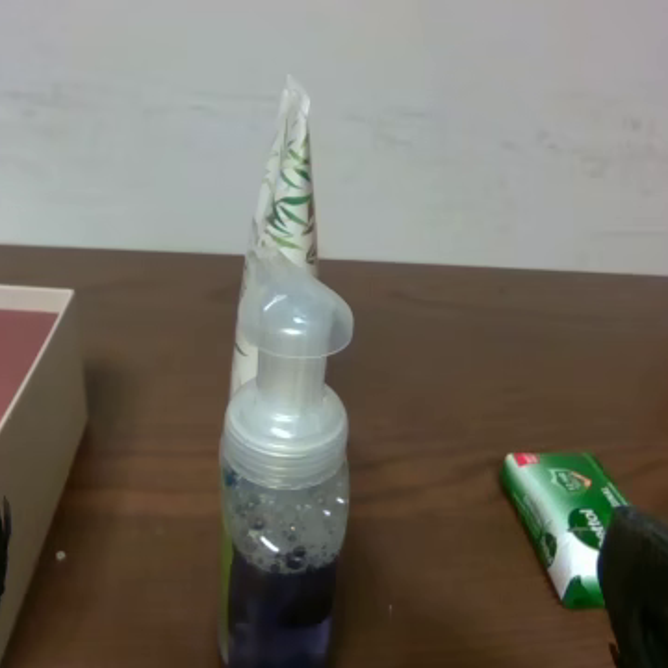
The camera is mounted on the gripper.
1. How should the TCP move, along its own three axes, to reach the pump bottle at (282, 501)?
0.2 inches to the left; 2.2 inches down; 3.0 inches forward
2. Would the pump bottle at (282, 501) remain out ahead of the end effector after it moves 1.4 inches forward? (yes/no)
yes
